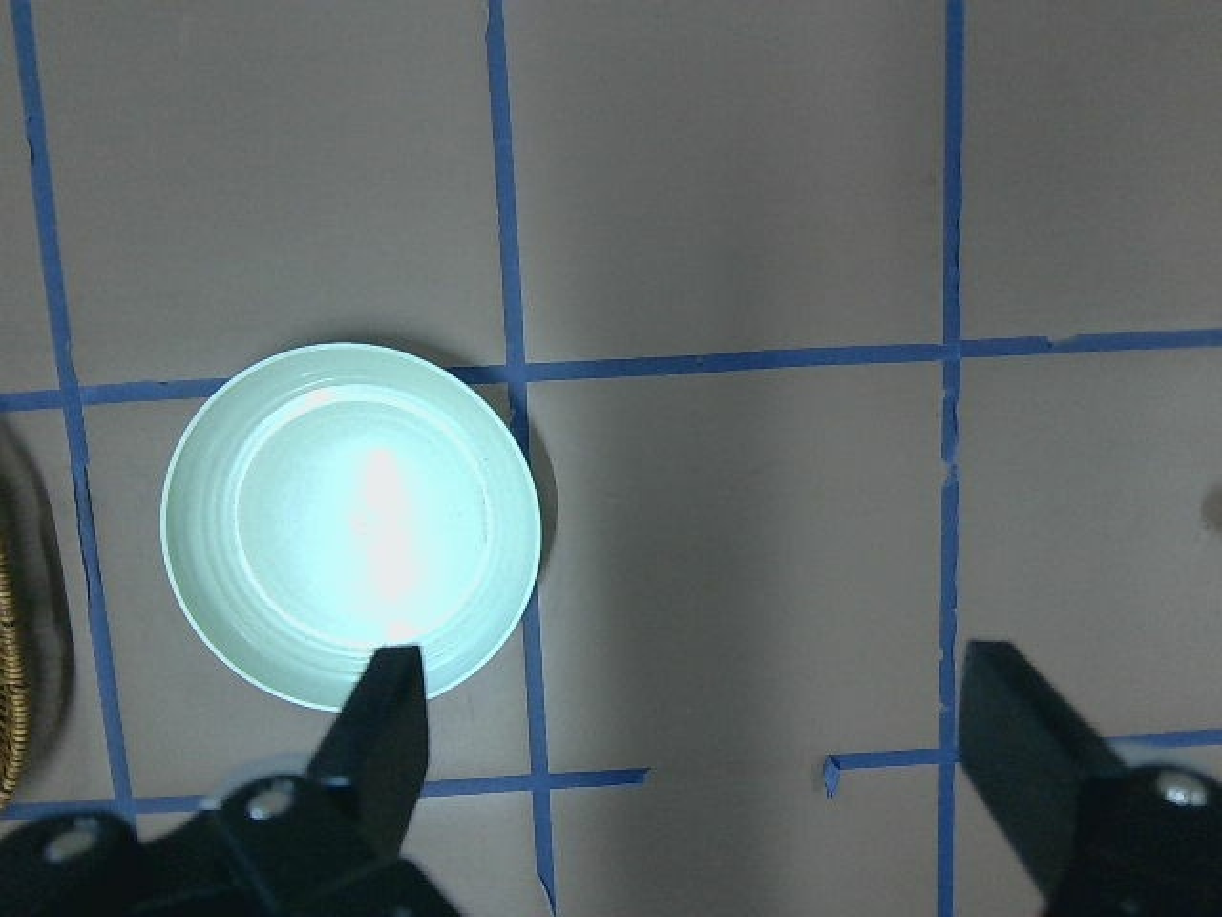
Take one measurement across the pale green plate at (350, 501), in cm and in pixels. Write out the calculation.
Physical size: about 19.5 cm
Edge pixels: (162, 549), (537, 498)
Apparent size = sqrt((537 - 162)^2 + (549 - 498)^2) = 378 px
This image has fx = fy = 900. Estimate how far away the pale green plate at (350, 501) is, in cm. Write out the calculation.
Distance from the camera = focal length * physical size / apparent size = 900 * 19.5 / 378 = 46.4 cm
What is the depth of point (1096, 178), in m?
0.48
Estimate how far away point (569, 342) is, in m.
0.48
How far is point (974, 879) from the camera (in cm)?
53.9
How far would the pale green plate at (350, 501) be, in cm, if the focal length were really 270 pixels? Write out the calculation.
Distance from the camera = focal length * physical size / apparent size = 270 * 19.5 / 378 = 13.9 cm
